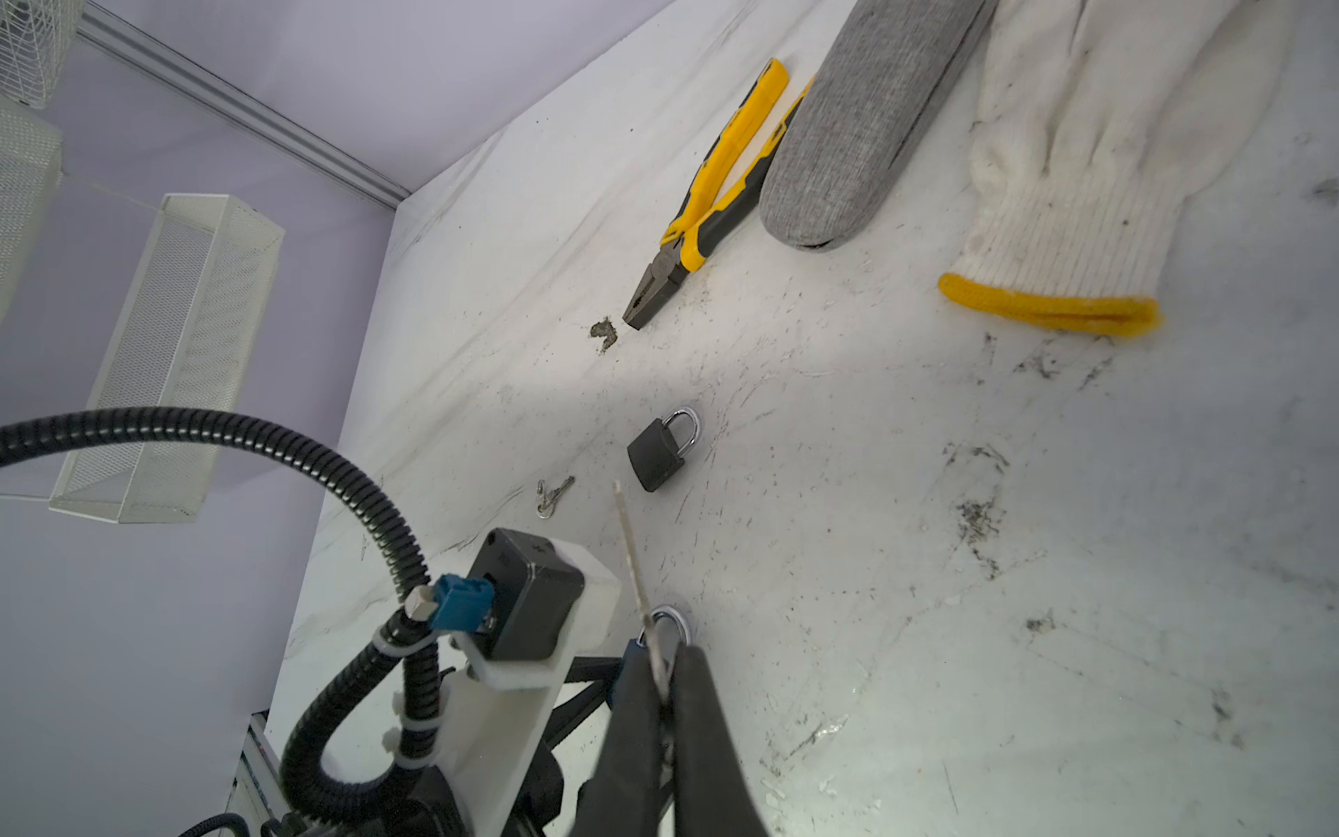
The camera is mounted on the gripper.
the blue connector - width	0.017 m.
